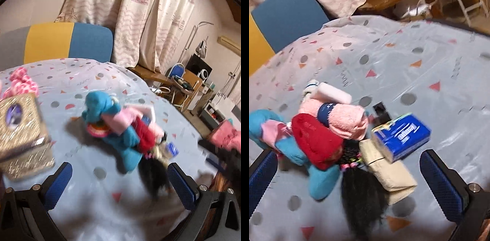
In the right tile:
Question: How much is the distance from the blue plush elephant at (285,144) to the rolled pink towel at (346,119) in inches?
Answer: 3.9 inches

Question: How far does the camera sit from the red knit hat at (315,141) in inches?
Answer: 9.0 inches

Question: I'd like to know the width of the red knit hat at (315,141). (Unit: inches)
Answer: 2.0 inches

Question: Tell me the actual length of the red knit hat at (315,141). (Unit: inches)
Answer: 3.4 inches

